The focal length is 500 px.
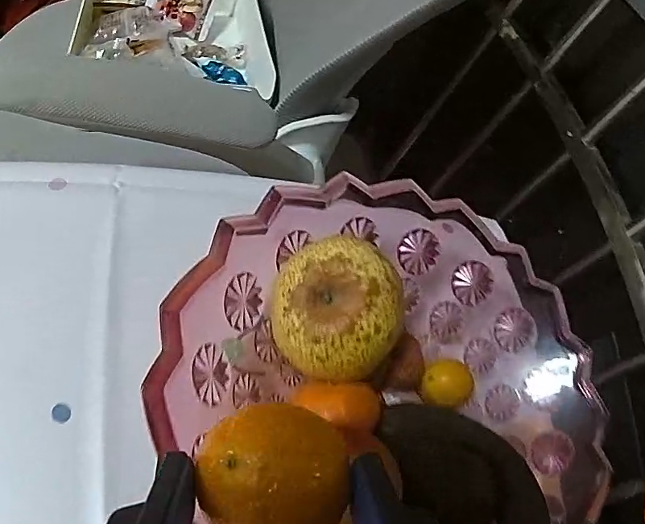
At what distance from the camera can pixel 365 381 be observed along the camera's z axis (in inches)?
10.24

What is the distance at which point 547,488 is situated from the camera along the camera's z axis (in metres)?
0.270

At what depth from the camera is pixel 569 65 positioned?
515mm

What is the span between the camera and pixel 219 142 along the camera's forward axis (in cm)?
35.7

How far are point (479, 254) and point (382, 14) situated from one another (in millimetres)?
232

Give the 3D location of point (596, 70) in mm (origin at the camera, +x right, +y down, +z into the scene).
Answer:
(317, -232, 480)

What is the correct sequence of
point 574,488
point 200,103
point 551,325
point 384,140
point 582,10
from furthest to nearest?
point 384,140, point 582,10, point 200,103, point 551,325, point 574,488

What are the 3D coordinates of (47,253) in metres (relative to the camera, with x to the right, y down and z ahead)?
(-0.165, -0.010, 0.267)

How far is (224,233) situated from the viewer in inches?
9.22

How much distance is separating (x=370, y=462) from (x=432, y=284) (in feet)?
0.715

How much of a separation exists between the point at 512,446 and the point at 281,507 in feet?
0.713

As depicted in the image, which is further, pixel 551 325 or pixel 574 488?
pixel 551 325

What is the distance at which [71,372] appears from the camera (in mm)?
239

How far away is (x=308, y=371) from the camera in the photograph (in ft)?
0.782

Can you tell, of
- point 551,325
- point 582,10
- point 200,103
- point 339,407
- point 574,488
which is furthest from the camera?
point 582,10

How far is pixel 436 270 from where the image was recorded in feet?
1.047

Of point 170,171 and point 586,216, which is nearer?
point 170,171

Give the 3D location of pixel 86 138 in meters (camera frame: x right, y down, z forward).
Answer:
(-0.171, -0.098, 0.333)

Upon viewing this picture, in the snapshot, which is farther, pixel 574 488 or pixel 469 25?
pixel 469 25

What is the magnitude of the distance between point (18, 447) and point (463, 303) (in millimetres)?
285

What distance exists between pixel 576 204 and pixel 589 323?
132 mm

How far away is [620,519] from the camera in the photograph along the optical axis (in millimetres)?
385

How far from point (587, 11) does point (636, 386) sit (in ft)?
1.357
